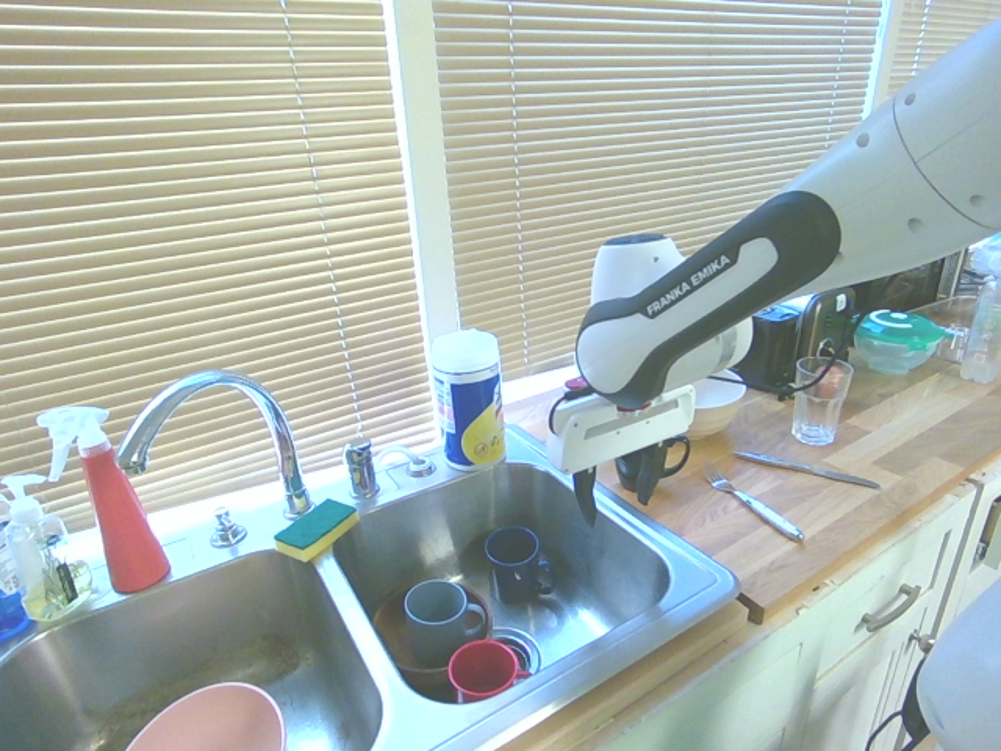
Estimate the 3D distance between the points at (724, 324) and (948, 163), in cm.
16.3
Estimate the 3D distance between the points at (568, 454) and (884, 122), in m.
0.42
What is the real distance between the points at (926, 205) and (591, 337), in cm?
25.9
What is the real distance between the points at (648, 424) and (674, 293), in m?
0.29
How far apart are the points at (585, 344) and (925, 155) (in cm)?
27.9
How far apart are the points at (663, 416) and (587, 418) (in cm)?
11.9
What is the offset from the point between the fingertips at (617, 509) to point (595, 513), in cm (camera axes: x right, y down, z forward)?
-3.3, -0.2, -3.4
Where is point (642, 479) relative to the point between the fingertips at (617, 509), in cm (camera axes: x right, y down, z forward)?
3.3, -3.7, 0.5
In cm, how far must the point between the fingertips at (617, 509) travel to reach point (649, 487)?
5.1
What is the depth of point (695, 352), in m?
0.55
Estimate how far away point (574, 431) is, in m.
0.68
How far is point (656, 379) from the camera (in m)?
0.53
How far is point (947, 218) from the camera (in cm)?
37.7
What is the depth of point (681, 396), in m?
0.75
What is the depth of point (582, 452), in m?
0.70
